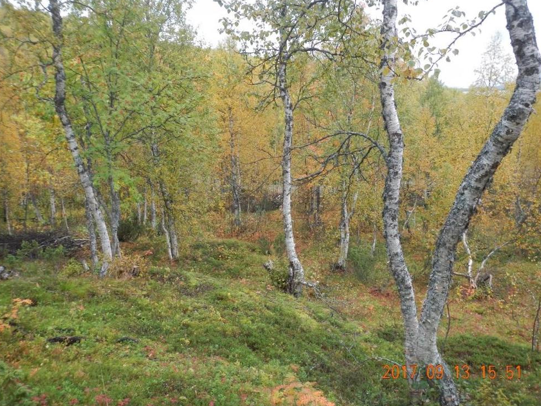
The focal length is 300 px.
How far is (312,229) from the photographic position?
74.8ft

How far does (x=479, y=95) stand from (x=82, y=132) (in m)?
26.6

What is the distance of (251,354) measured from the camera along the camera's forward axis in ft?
23.5

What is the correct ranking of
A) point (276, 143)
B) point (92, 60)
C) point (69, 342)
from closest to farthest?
point (69, 342), point (92, 60), point (276, 143)

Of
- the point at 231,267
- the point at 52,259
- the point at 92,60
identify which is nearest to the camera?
the point at 92,60

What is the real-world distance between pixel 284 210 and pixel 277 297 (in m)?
3.20

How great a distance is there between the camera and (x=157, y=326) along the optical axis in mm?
7478

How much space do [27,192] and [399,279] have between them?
2509 centimetres

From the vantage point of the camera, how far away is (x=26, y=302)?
6.37 m

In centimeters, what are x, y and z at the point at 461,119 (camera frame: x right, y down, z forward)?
(1702, -741, 2629)

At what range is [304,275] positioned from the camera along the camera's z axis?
14.9 metres

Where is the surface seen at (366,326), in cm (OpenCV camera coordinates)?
(348, 448, 1071)

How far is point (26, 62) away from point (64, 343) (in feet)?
24.6

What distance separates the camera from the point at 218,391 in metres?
5.19

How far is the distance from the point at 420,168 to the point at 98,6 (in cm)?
2010

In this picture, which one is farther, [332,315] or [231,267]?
[231,267]

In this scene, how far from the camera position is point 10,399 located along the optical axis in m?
3.78

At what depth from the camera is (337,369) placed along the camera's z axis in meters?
7.13

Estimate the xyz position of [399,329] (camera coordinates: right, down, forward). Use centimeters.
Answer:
(463, 455, 1058)

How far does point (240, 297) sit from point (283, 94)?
713 cm

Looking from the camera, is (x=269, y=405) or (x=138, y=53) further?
(x=138, y=53)

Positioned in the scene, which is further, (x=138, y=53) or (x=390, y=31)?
(x=138, y=53)

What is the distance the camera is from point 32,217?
2360 cm
